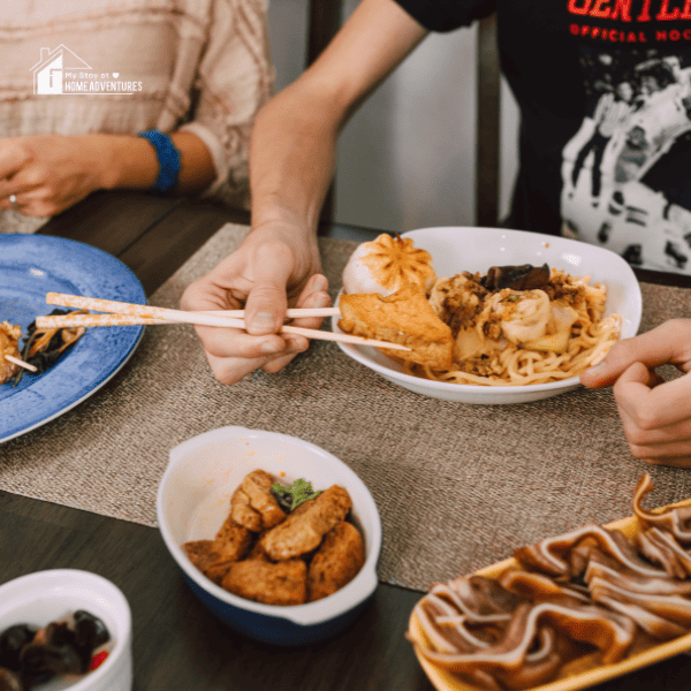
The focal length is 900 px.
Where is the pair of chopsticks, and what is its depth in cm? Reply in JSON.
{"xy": [181, 317], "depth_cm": 51.8}
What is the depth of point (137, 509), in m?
0.477
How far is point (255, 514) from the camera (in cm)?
43.5
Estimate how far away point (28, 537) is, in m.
0.466
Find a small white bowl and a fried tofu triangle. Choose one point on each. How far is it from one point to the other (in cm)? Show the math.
Small white bowl: pixel (509, 252), depth ~ 61.4 cm
Fried tofu triangle: pixel (400, 325), depth ~ 52.7 cm
Offset across the image ~ 9.6 cm
Depth offset = 61.4 - 52.7 = 8.7 cm
Total distance = sqrt(offset across the image**2 + depth offset**2) = sqrt(9.6**2 + 8.7**2) = 13.0 cm
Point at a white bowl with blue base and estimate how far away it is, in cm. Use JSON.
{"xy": [210, 508], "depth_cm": 45.7}
